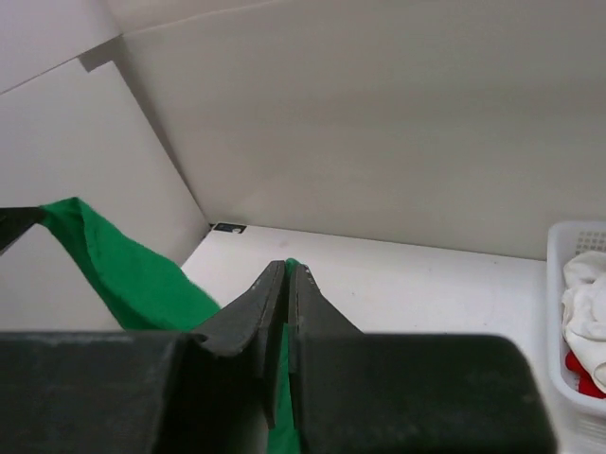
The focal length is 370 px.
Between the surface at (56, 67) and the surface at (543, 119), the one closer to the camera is the surface at (543, 119).
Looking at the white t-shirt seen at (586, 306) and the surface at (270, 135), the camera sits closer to the white t-shirt seen at (586, 306).
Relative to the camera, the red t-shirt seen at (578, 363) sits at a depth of 55.0cm.
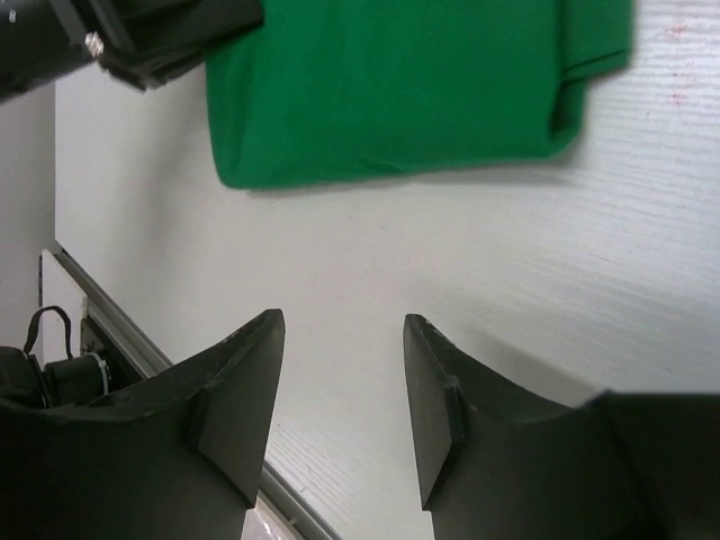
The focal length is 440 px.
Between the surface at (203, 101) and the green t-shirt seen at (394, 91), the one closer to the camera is the green t-shirt seen at (394, 91).
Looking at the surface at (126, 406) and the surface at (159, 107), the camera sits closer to the surface at (126, 406).
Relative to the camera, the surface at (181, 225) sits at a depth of 38.4cm.
